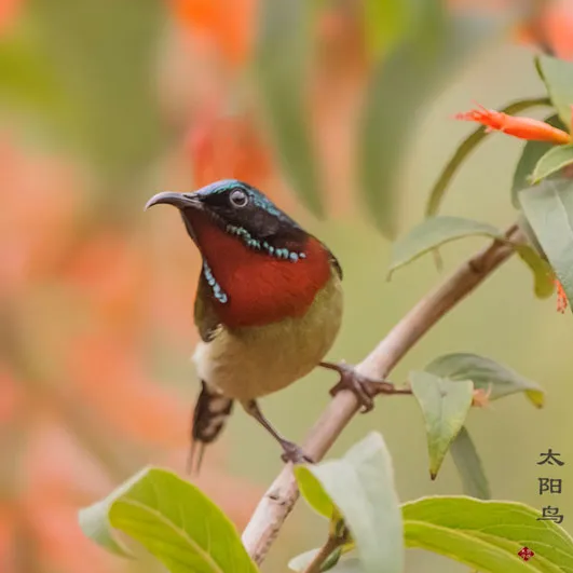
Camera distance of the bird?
311 mm

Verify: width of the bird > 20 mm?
Yes

